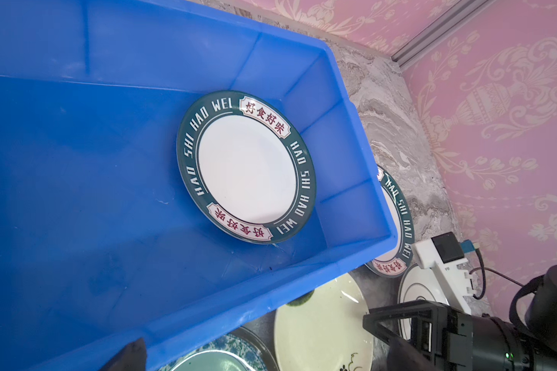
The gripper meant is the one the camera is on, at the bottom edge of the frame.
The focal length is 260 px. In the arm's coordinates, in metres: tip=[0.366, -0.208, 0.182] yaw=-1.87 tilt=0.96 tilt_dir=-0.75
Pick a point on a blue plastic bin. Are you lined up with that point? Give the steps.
Blue plastic bin: at (65, 255)
Spot straight below the gripper: (199, 338)
Error right in the image ≈ -0.081 m
Error up in the image ≈ 0.052 m
Image right, in the arm's axes = (cos(yaw), sin(yaw)) = (cos(-1.87), sin(-1.87)) = (-0.295, -0.956)
Image up, in the arm's axes = (-sin(yaw), cos(yaw)) = (0.956, -0.295)
Move = error right * image right + error up * image up = -0.081 * (-0.295, -0.956) + 0.052 * (0.956, -0.295) = (0.074, 0.062) m
Target = tip + move = (0.366, -0.208) + (0.074, 0.062) = (0.440, -0.146) m
Distance to move = sqrt(0.074^2 + 0.062^2) = 0.097 m
Lined up (within 0.02 m)? 0.097 >= 0.02, so no
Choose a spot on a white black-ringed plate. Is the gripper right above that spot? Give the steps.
White black-ringed plate: at (388, 264)
Spot straight below the gripper: (199, 338)
Error right in the image ≈ 0.324 m
Error up in the image ≈ 0.076 m
Image right, in the arm's axes = (cos(yaw), sin(yaw)) = (cos(-1.87), sin(-1.87)) = (-0.295, -0.956)
Image up, in the arm's axes = (-sin(yaw), cos(yaw)) = (0.956, -0.295)
Move = error right * image right + error up * image up = 0.324 * (-0.295, -0.956) + 0.076 * (0.956, -0.295) = (-0.023, -0.332) m
Target = tip + move = (0.366, -0.208) + (-0.023, -0.332) = (0.343, -0.540) m
Distance to move = sqrt((-0.023)^2 + (-0.332)^2) = 0.333 m
Lined up (within 0.02 m)? 0.333 >= 0.02, so no
